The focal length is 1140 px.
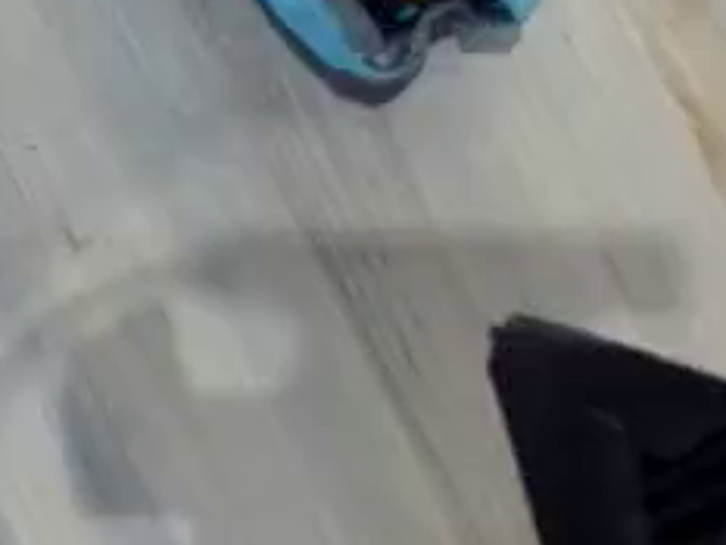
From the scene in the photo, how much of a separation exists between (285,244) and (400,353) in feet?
0.187

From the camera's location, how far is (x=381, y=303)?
0.412 meters

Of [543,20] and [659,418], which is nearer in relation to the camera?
[659,418]

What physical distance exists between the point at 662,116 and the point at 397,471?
0.514 ft

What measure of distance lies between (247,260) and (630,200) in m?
0.137

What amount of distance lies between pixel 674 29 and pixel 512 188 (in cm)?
7.8

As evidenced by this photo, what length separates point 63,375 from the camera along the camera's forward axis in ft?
1.330

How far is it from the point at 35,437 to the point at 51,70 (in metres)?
0.134

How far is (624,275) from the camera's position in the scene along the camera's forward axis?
41.8 centimetres

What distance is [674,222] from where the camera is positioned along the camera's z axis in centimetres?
41.8

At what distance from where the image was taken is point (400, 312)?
413 millimetres

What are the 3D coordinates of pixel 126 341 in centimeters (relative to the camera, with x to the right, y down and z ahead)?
(-8.6, 2.5, 40.6)

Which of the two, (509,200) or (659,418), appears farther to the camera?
(509,200)

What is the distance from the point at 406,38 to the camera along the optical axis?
0.363m

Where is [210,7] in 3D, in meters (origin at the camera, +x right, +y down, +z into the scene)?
(-0.054, -0.094, 0.399)

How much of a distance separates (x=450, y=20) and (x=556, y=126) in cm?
6.3

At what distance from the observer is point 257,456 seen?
1.357 ft

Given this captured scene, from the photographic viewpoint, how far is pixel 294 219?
407 mm

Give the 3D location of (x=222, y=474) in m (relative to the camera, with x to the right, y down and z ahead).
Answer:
(-0.052, 0.074, 0.413)

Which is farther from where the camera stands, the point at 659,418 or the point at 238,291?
the point at 238,291

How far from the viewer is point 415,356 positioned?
41.5 cm
